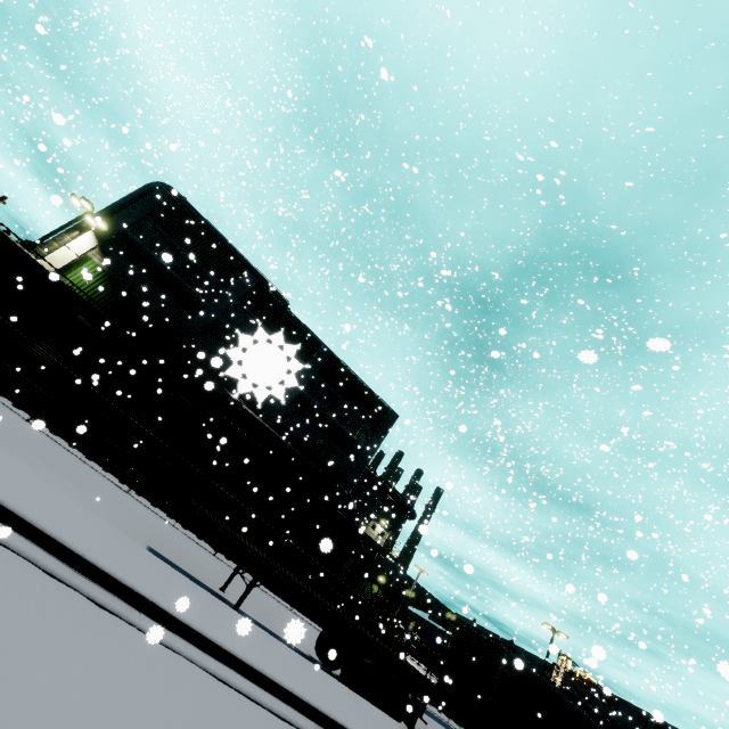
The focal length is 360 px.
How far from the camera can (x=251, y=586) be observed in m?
10.0

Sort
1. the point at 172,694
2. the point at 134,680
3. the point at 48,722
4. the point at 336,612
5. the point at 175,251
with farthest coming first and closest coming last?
the point at 175,251
the point at 336,612
the point at 172,694
the point at 134,680
the point at 48,722

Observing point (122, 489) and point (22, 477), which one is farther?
point (122, 489)

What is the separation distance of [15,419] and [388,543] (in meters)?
42.5

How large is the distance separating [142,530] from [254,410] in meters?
14.5

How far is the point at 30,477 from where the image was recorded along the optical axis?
6.87 m

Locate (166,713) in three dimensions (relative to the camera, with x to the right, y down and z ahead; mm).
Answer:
(-2099, 3708, 3871)

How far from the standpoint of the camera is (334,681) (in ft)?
29.4

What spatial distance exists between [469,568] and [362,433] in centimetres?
2349

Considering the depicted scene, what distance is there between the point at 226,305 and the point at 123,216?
8.47 m

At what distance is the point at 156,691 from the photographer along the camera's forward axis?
4094 millimetres

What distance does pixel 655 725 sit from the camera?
6312 cm

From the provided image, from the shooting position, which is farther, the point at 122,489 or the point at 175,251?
the point at 175,251

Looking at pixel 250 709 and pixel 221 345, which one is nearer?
pixel 250 709

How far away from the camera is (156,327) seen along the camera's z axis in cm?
2405

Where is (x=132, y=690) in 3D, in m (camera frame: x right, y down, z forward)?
(-2.43, 3.42, 3.82)

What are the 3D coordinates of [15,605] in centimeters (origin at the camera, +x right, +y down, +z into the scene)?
(-360, 248, 376)

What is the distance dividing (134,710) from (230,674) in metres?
2.53

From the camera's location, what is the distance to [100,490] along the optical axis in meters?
12.0

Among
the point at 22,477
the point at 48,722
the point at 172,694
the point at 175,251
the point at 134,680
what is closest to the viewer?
the point at 48,722

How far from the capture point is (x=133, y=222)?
24516 millimetres

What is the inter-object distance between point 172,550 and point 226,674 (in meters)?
7.74

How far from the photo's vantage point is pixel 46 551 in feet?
16.7
